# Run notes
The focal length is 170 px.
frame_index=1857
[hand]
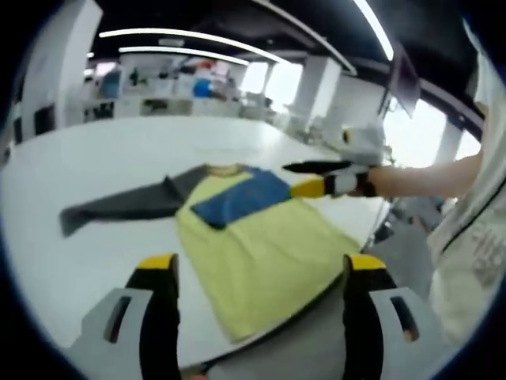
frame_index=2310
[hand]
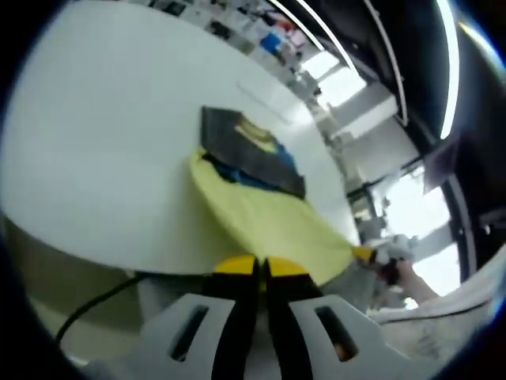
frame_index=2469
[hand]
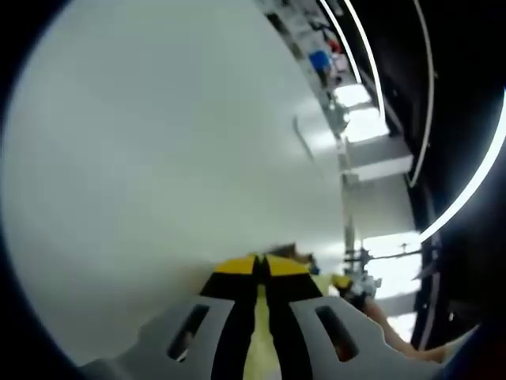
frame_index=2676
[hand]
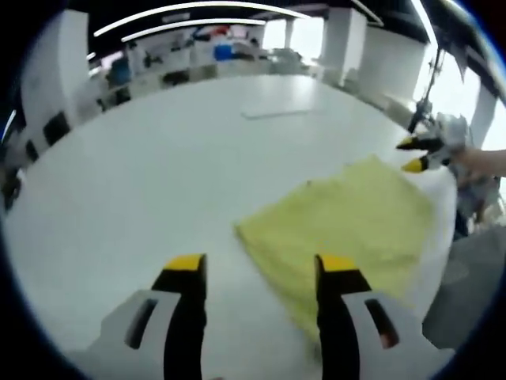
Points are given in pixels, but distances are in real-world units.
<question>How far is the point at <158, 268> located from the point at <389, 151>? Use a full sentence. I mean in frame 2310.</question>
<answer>As the crow flies, the point at <158, 268> to the point at <389, 151> is 567.4 centimetres.</answer>
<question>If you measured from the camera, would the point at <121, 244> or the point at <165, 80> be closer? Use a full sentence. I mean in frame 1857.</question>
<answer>Comparing the point at <121, 244> and the point at <165, 80>, the smaller distance from the camera belongs to the point at <121, 244>.</answer>
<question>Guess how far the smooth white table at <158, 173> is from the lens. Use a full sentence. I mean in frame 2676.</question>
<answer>The smooth white table at <158, 173> is at a depth of 26.7 centimetres.</answer>
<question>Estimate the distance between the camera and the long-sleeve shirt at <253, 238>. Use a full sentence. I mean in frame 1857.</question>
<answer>The distance from the camera to the long-sleeve shirt at <253, 238> is 31.9 centimetres.</answer>
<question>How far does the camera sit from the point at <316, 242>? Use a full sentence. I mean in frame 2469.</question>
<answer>From the look of it, the point at <316, 242> is 43.4 centimetres from the camera.</answer>
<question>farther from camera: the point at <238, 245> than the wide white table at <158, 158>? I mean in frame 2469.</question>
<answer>yes</answer>
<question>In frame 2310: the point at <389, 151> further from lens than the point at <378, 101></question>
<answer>yes</answer>
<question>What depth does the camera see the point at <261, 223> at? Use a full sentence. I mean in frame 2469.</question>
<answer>Seen from the camera, the point at <261, 223> lies at a depth of 22.7 centimetres.</answer>
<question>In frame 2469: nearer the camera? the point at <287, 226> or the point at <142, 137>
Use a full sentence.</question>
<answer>From the camera's viewpoint, the closer of the point at <287, 226> and the point at <142, 137> is the point at <142, 137>.</answer>
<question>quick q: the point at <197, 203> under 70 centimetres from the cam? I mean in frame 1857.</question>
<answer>yes</answer>
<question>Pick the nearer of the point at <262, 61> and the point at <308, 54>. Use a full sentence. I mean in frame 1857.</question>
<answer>Between the point at <262, 61> and the point at <308, 54>, the one closer to the camera is the point at <308, 54>.</answer>
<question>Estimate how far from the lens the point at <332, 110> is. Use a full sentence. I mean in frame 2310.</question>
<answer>The point at <332, 110> lies at roughly 434.1 centimetres from the camera.</answer>
